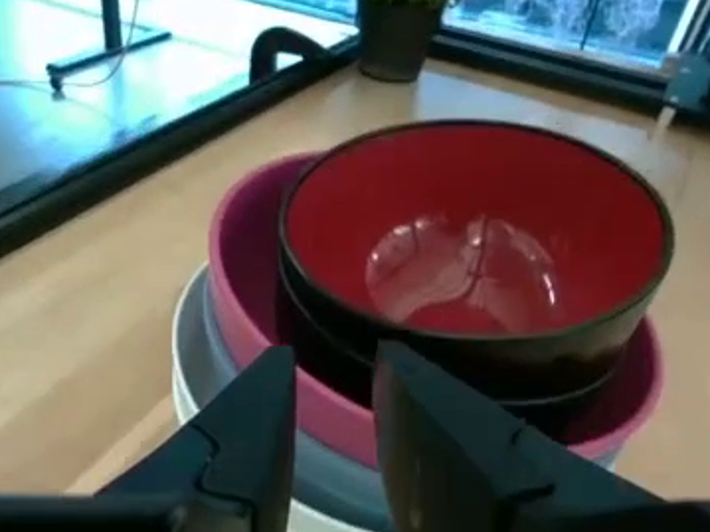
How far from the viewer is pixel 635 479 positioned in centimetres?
29.9

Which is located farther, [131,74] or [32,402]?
[131,74]

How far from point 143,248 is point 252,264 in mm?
180

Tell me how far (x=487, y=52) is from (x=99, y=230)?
0.495m

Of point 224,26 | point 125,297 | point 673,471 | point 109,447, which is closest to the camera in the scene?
point 109,447

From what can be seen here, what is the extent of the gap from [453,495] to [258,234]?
0.554 feet

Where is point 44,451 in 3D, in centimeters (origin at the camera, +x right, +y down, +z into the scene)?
(-13.1, 7.8, 25.3)

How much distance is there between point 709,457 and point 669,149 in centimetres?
36.6

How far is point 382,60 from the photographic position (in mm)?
641

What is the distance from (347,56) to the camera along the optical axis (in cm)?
67.0

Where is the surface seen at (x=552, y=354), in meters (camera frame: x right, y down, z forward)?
(0.048, 0.022, 0.166)

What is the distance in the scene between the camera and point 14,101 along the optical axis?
2.301 m

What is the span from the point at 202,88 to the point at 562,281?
2632mm

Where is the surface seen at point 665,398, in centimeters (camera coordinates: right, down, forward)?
(15.4, 6.7, 34.3)

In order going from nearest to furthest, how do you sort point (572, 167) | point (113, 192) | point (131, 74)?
point (572, 167) → point (113, 192) → point (131, 74)

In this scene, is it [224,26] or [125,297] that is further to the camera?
[224,26]

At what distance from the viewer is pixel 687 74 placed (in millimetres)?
699

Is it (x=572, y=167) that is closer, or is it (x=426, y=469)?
(x=426, y=469)

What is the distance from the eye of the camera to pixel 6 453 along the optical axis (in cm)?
24.9

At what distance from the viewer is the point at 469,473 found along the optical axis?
0.217 ft

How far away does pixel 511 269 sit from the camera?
24.4cm

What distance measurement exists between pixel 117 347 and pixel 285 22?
3.391m

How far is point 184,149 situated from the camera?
47.7 cm
